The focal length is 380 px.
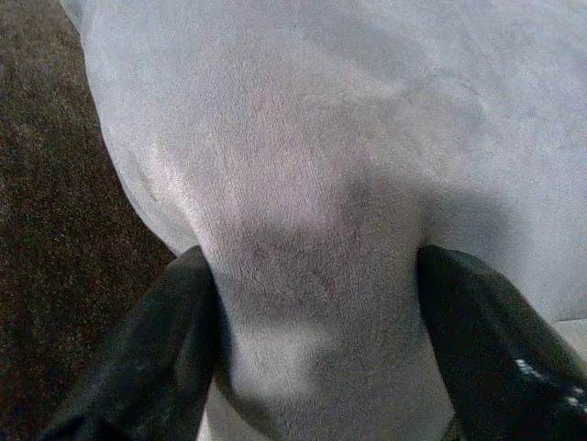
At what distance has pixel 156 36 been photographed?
0.105 meters

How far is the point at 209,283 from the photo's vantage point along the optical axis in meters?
0.079

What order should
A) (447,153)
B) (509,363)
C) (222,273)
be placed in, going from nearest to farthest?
(509,363) < (222,273) < (447,153)

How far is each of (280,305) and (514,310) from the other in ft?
0.154

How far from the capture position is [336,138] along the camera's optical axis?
90 mm

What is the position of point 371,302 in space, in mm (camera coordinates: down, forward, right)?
(19, 86, 17)

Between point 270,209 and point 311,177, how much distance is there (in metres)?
0.012

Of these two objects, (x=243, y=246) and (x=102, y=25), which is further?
(x=102, y=25)

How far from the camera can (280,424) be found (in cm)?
8.7

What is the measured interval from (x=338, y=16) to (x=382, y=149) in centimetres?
5.0

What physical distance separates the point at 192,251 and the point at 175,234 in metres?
0.021

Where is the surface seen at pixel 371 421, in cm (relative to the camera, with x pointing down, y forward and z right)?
(4.9, 9.1, 1.8)

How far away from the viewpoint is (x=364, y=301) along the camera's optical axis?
86mm

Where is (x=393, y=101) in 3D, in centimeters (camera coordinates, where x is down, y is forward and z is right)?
(-3.3, 10.5, 2.7)

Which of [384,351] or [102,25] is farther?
[102,25]

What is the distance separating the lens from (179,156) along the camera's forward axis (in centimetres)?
9.0

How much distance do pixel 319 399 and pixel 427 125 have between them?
80 millimetres

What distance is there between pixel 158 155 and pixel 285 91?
1.39 inches

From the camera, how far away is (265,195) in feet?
0.279

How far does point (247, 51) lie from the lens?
0.095 m

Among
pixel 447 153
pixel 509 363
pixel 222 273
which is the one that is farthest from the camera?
pixel 447 153

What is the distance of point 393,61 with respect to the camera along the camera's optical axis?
4.43 inches
